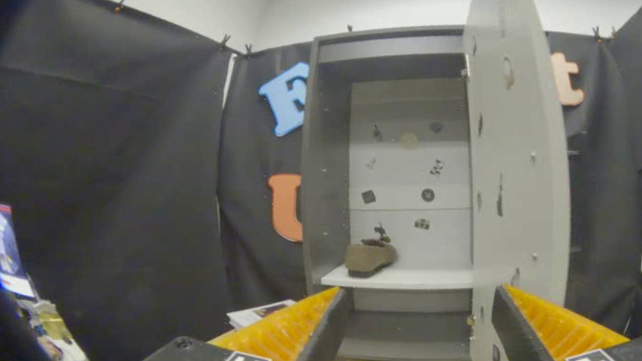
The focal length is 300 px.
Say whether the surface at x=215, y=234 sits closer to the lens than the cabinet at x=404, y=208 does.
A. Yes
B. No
B
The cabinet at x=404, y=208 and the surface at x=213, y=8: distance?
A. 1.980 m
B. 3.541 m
A
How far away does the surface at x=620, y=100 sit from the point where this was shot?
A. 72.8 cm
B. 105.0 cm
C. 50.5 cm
A
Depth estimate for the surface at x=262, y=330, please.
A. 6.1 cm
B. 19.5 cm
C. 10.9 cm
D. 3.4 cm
C
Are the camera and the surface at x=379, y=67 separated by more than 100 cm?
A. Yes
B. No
B
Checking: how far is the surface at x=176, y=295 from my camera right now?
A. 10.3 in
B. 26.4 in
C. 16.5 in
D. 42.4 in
D
